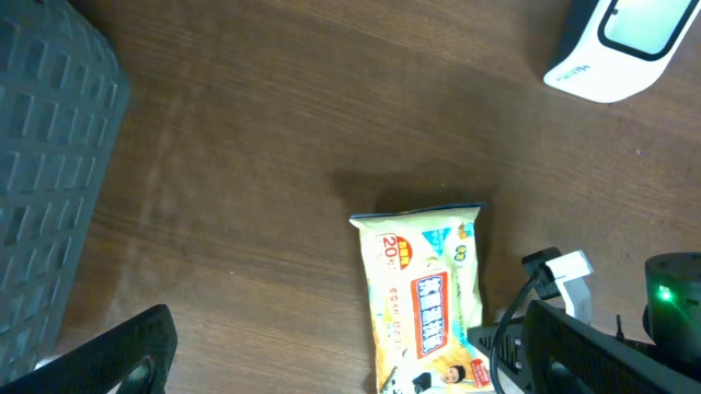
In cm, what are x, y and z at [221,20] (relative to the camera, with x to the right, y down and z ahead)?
(-13.3, -18.3, 36.2)

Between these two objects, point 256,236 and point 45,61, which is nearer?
point 45,61

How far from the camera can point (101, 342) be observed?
0.232 feet

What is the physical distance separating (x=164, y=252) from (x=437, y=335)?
0.292m

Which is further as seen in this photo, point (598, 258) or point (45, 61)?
point (598, 258)

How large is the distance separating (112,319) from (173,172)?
16.4cm

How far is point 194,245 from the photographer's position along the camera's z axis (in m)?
0.367

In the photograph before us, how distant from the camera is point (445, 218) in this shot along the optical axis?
0.352 metres

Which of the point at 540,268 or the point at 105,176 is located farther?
the point at 105,176

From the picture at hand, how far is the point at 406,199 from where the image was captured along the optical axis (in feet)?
1.262

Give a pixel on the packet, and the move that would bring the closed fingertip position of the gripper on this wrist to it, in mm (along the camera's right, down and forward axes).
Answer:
[427, 296], offset (77, 64, 259)

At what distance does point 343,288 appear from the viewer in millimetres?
382

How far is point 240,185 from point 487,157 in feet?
0.881

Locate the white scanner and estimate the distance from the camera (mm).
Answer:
[619,45], 329 mm

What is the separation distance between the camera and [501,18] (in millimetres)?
388

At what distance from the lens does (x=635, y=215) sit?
1.341 ft

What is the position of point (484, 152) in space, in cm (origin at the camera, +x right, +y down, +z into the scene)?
(14.7, -5.0, 39.1)

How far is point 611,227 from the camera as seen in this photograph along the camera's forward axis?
407 mm

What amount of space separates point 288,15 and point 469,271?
0.324m
